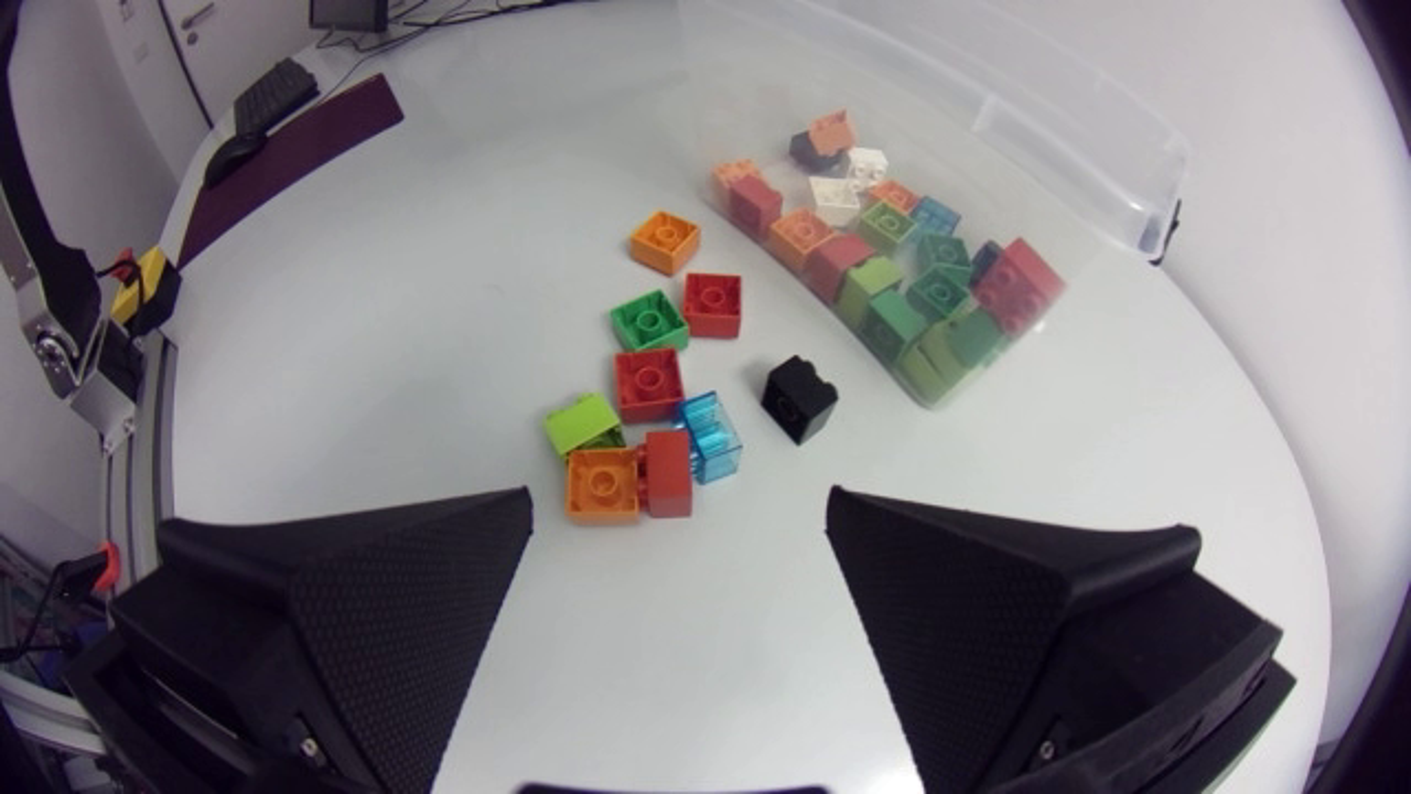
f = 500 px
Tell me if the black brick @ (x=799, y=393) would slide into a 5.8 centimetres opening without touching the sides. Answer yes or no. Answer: Yes.
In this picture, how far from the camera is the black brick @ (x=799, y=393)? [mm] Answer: 232 millimetres.
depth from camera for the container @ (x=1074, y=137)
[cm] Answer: 21.0 centimetres.
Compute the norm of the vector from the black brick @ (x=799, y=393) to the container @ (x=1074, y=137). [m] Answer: 0.238 metres.
